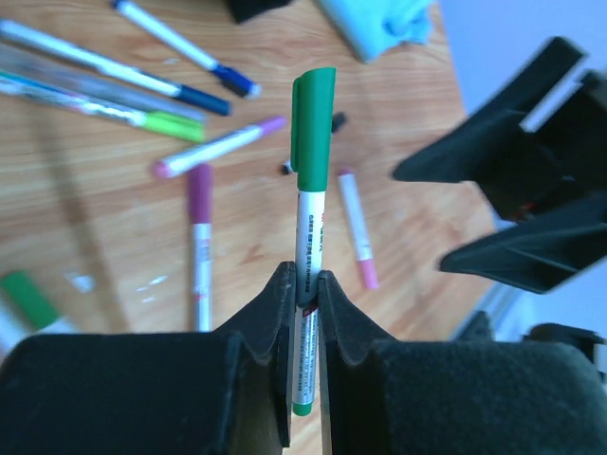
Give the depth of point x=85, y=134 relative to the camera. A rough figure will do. The range from the camera to point x=85, y=134 is 8 inches.
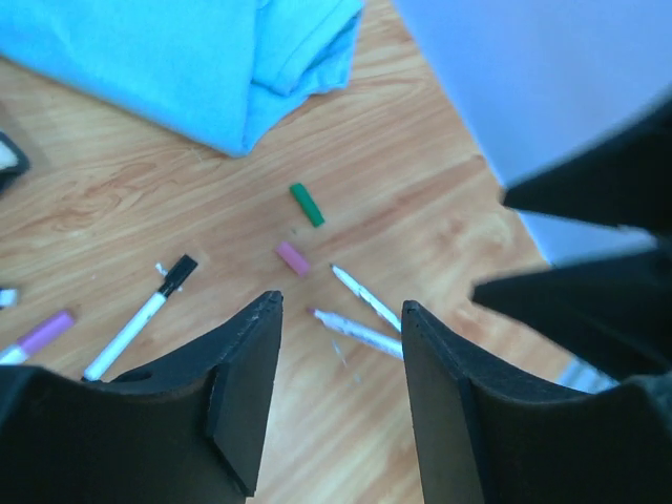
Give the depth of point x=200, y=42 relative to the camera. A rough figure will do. The range from the camera to point x=200, y=42 is 13 inches.
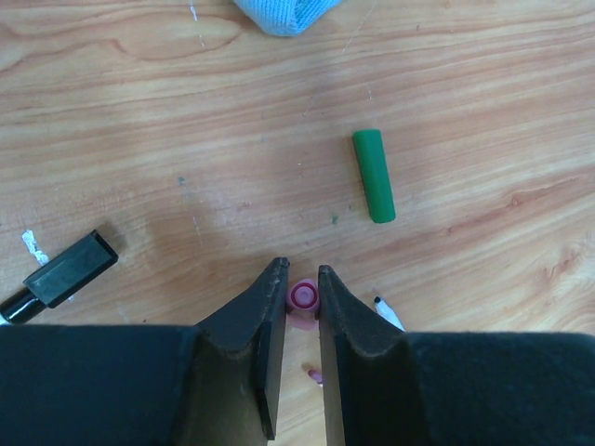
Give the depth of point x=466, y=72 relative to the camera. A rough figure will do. The range from the camera to point x=466, y=72 is 7 inches.
